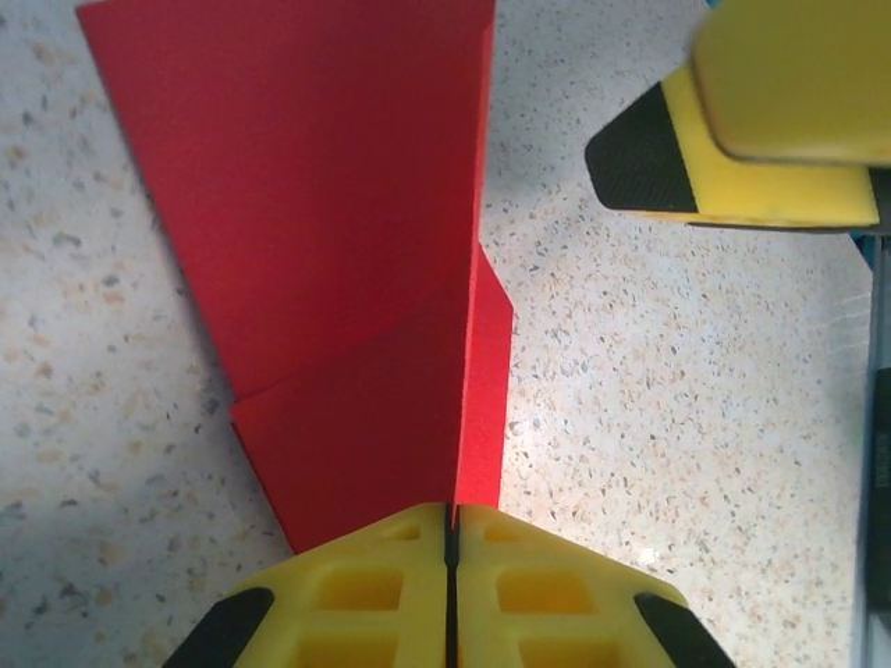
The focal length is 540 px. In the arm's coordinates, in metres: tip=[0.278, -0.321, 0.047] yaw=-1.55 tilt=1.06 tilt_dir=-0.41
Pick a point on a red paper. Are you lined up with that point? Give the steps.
Red paper: pixel (308, 132)
Going straight down, the gripper lands at: (354, 544)
Offset right in the picture ≈ -0.031 m
Offset up in the picture ≈ 0.086 m
Picture right, in the arm's axes = (cos(yaw), sin(yaw)) = (cos(-1.55), sin(-1.55)) = (0.021, -1.000)
Picture up, in the arm's axes = (-sin(yaw), cos(yaw)) = (1.000, 0.021)
Move = offset right * picture right + offset up * picture up = -0.031 * (0.021, -1.000) + 0.086 * (1.000, 0.021) = (0.085, 0.033) m
Goal = tip + move = (0.278, -0.321) + (0.085, 0.033) = (0.363, -0.288) m
Distance to move = sqrt(0.085^2 + 0.033^2) = 0.091 m
Lined up (within 0.02 m)? 0.091 >= 0.02, so no
